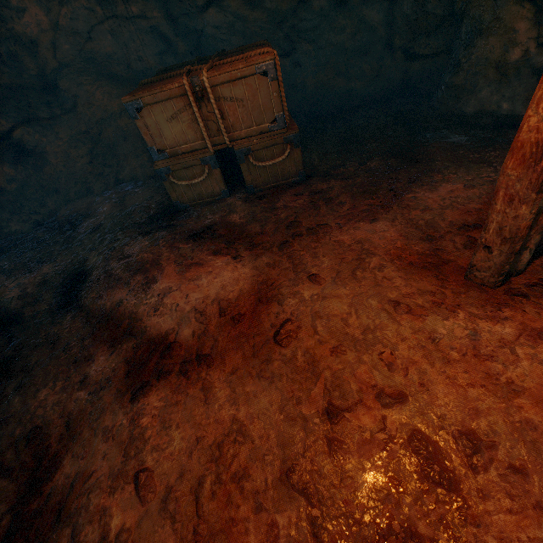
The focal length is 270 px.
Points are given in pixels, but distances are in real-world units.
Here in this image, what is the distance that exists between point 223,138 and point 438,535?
4.42 meters

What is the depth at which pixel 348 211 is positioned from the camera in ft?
11.8

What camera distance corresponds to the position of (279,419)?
1.98m

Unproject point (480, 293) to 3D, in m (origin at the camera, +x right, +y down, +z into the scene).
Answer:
(1.77, 0.19, 2.30)

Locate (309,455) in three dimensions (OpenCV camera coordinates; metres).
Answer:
(0.25, 1.21, 1.78)

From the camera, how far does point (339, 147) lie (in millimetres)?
4934

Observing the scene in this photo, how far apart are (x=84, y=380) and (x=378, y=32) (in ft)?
25.8

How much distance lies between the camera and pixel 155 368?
2.55 m

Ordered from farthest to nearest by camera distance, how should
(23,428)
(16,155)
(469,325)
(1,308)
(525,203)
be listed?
(16,155)
(1,308)
(23,428)
(469,325)
(525,203)

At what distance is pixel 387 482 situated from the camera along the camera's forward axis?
5.29ft

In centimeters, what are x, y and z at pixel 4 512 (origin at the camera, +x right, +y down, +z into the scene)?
(-193, 174, 196)

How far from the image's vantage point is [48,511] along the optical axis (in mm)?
1898

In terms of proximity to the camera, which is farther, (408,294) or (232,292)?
(232,292)

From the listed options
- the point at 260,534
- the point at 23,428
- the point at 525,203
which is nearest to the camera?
the point at 260,534

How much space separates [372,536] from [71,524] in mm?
1852

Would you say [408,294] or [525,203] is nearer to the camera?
[525,203]

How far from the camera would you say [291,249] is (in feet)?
10.9

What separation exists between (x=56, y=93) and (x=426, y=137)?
7827 mm

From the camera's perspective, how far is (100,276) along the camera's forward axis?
3.75 metres

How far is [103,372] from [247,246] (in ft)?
6.78

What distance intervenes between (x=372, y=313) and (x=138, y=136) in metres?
6.16

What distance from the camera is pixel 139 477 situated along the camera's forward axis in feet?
6.07

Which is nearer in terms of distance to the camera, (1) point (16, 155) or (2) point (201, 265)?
(2) point (201, 265)
